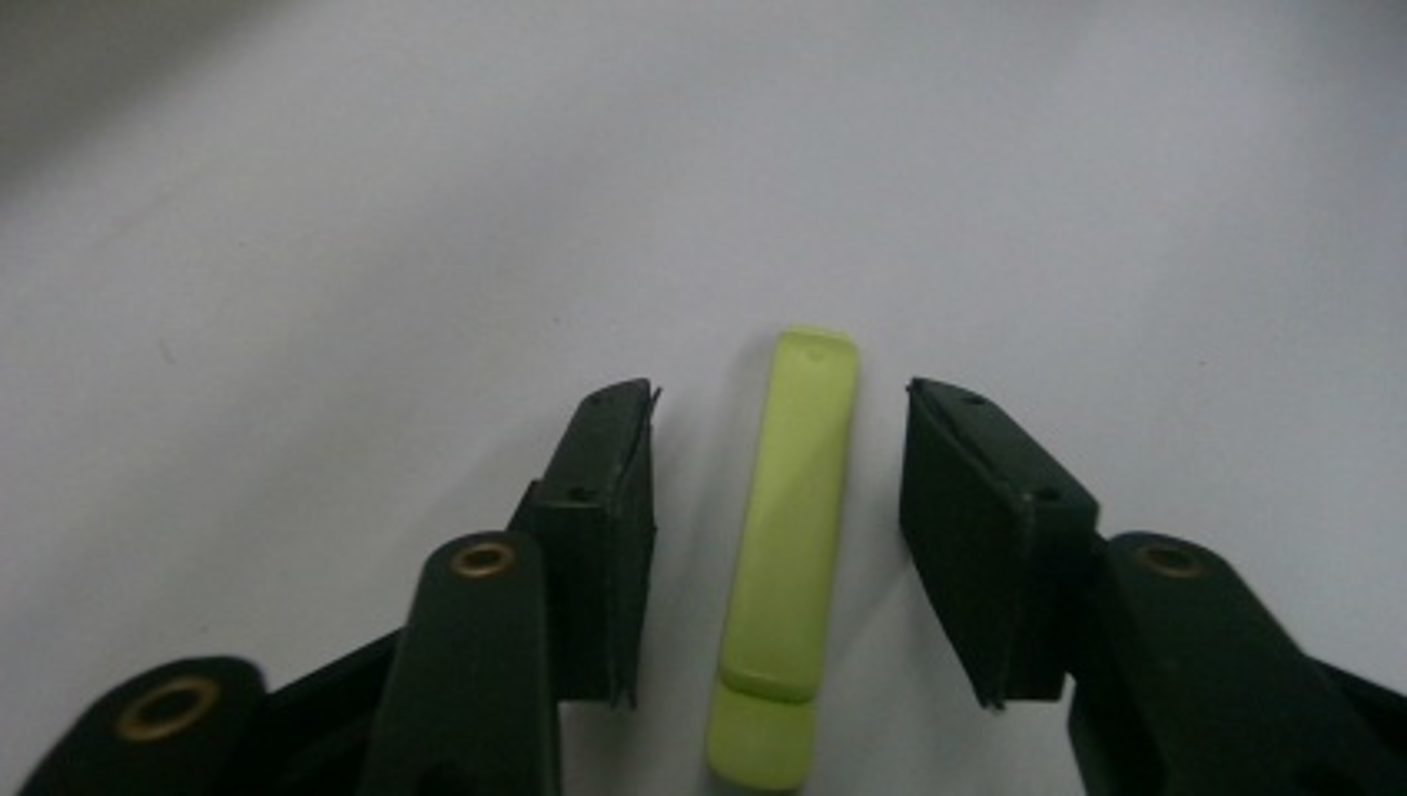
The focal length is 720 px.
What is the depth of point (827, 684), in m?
0.100
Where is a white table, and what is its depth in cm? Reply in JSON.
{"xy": [333, 250], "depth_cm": 12.9}
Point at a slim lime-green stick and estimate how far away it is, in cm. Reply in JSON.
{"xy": [788, 555], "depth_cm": 9.7}
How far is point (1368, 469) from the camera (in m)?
0.116
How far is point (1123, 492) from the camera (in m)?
0.113
